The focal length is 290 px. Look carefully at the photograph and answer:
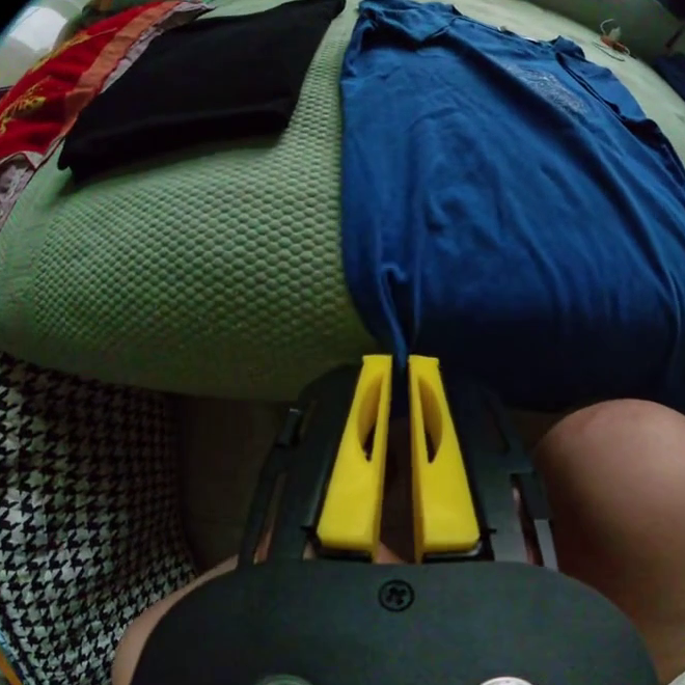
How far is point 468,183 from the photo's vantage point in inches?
8.54

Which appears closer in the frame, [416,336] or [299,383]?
[416,336]

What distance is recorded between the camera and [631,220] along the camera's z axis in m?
0.191

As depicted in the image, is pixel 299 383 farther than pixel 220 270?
Yes

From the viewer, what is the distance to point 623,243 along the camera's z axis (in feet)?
0.624

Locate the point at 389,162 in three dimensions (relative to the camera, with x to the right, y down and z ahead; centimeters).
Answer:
(3.3, -15.3, 22.0)

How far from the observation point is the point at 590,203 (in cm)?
20.1

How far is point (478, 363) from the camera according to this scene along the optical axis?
0.227 metres

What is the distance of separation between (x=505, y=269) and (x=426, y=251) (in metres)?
0.067

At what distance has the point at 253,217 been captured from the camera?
21.7cm

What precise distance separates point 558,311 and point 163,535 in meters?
0.906

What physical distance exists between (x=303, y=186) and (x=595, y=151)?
0.316m

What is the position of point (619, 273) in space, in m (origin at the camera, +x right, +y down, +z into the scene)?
(0.255, -0.076, 0.188)

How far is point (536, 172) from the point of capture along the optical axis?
0.213m

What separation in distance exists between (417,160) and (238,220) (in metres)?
0.156

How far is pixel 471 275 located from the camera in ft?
0.672

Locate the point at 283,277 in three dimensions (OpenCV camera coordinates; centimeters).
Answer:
(-4.5, -4.8, 21.6)

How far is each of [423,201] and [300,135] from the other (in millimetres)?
137

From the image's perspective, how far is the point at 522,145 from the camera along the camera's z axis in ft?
0.724

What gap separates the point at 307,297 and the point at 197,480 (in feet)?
2.339
